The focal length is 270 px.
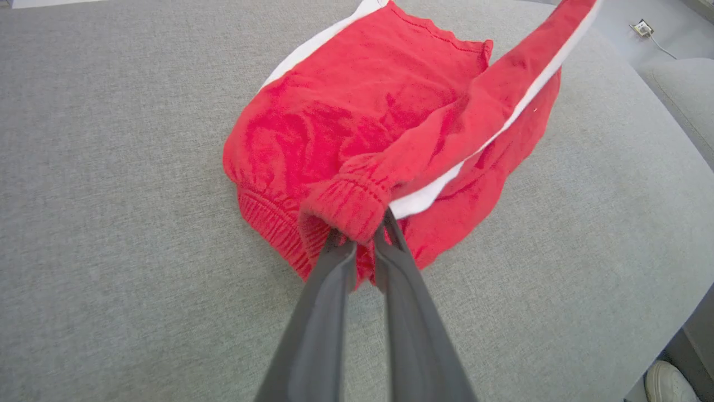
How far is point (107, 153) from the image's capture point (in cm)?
16.4

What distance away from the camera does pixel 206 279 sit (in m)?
0.15

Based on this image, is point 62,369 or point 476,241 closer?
point 62,369

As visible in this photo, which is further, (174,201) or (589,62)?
(589,62)

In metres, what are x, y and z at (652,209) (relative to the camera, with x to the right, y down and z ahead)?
(0.329, 0.021, 0.286)

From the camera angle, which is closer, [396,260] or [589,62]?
[396,260]

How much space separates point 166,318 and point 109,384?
0.04 m

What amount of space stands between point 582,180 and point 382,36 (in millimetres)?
248

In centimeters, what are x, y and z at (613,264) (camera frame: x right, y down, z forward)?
(23.7, 6.9, 24.0)

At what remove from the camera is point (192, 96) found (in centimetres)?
19.5

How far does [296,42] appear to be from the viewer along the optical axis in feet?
0.82

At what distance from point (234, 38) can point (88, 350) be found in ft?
0.79

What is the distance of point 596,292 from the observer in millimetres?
224

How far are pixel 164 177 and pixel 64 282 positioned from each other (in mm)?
73

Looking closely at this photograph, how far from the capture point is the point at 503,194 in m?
0.23

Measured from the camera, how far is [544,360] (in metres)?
0.19

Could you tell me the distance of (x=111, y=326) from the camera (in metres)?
0.13
